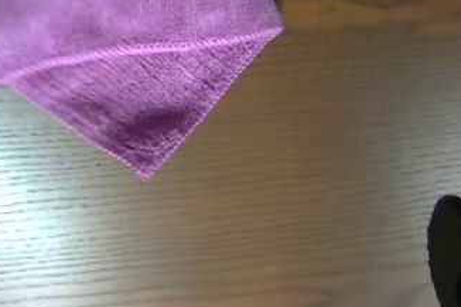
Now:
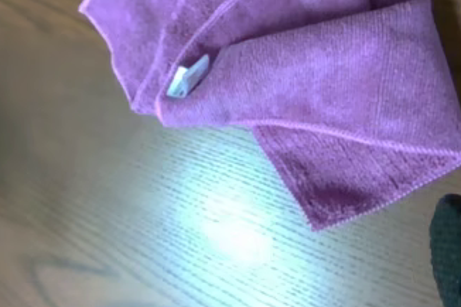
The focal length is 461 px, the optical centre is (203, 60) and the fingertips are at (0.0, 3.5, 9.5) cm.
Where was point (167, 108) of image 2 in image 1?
out of view
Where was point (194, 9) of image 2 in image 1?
out of view
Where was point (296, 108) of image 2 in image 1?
[79, 33]
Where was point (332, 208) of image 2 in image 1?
[156, 141]
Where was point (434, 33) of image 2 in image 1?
out of view
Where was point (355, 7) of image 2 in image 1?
out of view
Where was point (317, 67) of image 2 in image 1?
out of view
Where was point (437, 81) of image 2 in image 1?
out of view
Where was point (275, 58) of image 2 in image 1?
out of view
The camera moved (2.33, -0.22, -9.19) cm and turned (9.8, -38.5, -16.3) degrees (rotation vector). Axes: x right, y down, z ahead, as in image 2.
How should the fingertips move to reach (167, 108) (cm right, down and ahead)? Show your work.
Match in image 1: out of view, so can't triangulate
Depth by eye ≈ 28.0 cm
Right of the camera = (x - centre x) × depth / focal length = (167 - 203) × 28.0 / 461 = -2.2 cm
Down from the camera = (y - centre y) × depth / focal length = (108 - 60) × 28.0 / 461 = 2.9 cm
Offset = (right, down, depth) - fingertips = (-2.2, 2.9, 28.0) - (0.0, 3.5, 9.5) = (-2.2, -0.6, 18.5) cm
Would closing now pinch that exact spot? no
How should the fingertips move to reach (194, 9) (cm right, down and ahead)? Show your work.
Match in image 1: out of view, so can't triangulate
Depth by eye ≈ 31.0 cm
Right of the camera = (x - centre x) × depth / focal length = (194 - 203) × 31.0 / 461 = -0.6 cm
Down from the camera = (y - centre y) × depth / focal length = (9 - 60) × 31.0 / 461 = -3.4 cm
Offset = (right, down, depth) - fingertips = (-0.6, -3.4, 31.0) - (0.0, 3.5, 9.5) = (-0.6, -6.9, 21.5) cm
Would closing now pinch that exact spot? no
